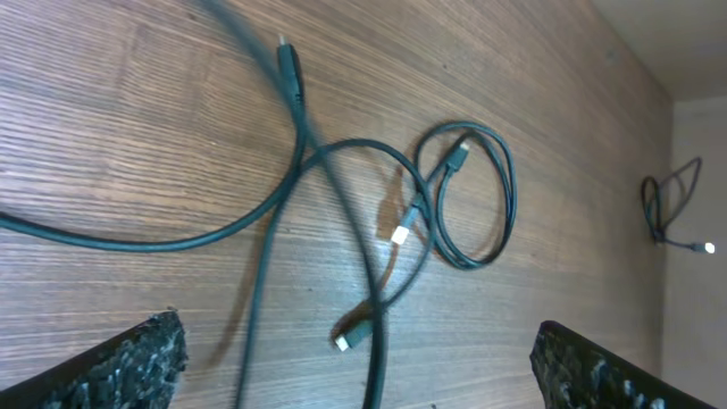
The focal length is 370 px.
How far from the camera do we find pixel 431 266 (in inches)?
12.73

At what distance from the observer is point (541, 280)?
17.31 inches

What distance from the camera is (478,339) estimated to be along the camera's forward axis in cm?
36.6

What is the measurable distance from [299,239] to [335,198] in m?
0.040

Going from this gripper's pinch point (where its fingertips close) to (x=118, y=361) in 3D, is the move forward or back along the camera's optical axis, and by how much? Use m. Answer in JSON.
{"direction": "back", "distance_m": 0.025}

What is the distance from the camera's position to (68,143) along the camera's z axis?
17.3 cm

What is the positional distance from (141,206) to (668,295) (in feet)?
3.044

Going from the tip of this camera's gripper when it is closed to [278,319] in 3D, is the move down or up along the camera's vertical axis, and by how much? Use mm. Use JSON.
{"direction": "down", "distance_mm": 40}

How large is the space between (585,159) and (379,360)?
418 mm

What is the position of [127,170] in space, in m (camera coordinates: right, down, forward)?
(-0.121, -0.018, 0.188)

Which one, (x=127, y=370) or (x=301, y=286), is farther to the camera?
(x=301, y=286)

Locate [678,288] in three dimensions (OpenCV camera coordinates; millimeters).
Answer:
(625, 164, 724)

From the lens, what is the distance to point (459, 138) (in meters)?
0.347

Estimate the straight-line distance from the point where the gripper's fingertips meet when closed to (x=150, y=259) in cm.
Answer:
15.0

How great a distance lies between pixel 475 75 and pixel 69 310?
1.181 feet

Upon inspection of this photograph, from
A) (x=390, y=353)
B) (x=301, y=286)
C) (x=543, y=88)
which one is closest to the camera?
(x=301, y=286)

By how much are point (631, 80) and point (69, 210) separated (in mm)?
776

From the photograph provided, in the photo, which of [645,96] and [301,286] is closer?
[301,286]

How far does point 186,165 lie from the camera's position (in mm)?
205

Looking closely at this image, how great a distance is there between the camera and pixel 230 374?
219mm

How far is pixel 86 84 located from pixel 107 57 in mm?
17

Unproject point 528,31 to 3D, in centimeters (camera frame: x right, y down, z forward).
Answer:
(19.1, -20.2, 42.3)

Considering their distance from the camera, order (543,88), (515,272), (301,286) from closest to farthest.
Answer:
1. (301,286)
2. (515,272)
3. (543,88)

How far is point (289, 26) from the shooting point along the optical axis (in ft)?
0.794

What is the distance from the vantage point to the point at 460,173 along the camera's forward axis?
0.349 metres

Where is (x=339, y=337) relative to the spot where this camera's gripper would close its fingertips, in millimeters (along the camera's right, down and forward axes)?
(-17, 62, 170)

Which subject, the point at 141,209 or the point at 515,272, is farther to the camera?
the point at 515,272
